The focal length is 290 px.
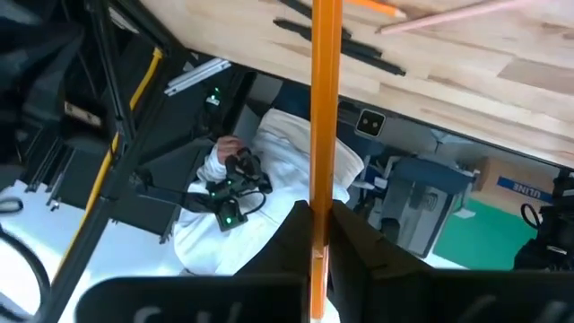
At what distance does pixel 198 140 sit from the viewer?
871 millimetres

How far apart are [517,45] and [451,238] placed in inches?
74.65

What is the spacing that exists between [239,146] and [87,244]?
1.392ft

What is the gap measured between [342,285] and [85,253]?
71.1 cm

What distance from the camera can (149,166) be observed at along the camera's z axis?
2.838 feet

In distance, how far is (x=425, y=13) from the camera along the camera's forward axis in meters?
0.271

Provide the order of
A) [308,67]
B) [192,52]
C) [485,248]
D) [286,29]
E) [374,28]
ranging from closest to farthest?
[374,28] < [286,29] < [308,67] < [192,52] < [485,248]

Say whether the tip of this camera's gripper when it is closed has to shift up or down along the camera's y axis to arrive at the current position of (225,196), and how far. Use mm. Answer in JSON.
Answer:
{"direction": "down", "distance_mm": 79}

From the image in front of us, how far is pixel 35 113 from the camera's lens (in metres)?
0.237

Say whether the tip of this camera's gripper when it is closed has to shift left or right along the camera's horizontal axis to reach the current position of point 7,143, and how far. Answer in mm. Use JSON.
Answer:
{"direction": "left", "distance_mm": 234}

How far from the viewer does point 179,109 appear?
790mm

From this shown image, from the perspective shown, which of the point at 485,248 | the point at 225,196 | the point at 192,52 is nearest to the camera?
the point at 192,52

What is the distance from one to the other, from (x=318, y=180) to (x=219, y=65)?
579mm

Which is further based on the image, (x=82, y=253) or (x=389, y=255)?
(x=82, y=253)

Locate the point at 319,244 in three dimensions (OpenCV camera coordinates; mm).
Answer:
(9, 26, 94)

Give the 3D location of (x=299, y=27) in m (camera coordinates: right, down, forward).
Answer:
(0.010, -0.168, 0.364)

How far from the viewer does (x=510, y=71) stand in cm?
28.9

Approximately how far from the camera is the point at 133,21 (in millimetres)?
512

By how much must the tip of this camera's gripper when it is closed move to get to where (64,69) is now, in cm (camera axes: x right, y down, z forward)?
(-20.2, -9.6, 13.5)

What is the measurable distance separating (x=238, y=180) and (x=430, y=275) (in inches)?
31.31

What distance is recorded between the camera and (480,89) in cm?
33.7

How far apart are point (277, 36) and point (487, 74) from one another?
26.0 cm

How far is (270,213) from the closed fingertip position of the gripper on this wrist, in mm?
905

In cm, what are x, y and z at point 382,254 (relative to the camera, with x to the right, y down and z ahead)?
(2.1, 2.1, 6.6)

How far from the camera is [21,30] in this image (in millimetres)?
217

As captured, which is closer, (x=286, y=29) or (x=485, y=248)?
(x=286, y=29)
